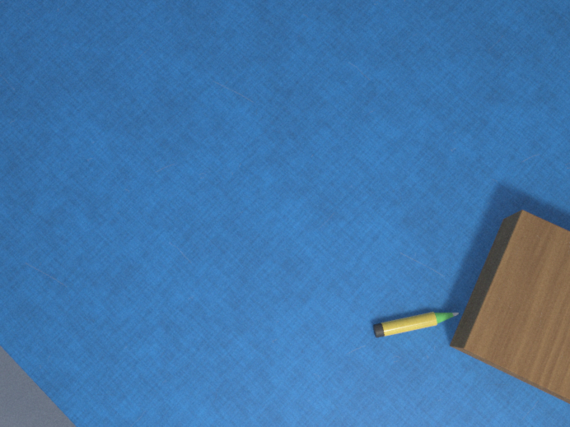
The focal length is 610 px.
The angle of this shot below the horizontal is 80°.
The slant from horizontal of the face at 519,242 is 0°.
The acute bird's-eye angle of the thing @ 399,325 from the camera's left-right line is 12°.
